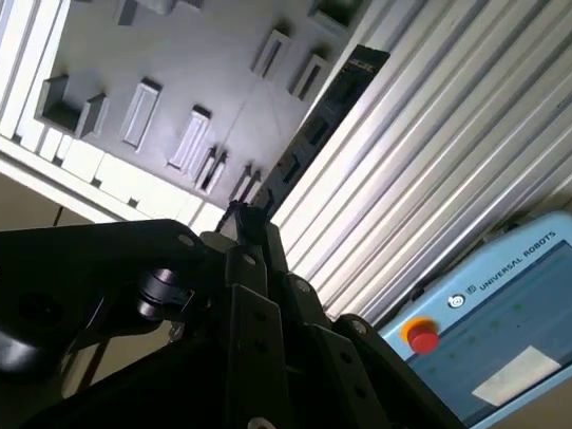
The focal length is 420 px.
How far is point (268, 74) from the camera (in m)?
0.34
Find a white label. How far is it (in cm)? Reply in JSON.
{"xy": [532, 365], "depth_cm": 46.3}
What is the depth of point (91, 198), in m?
0.41
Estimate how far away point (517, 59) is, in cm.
34.1
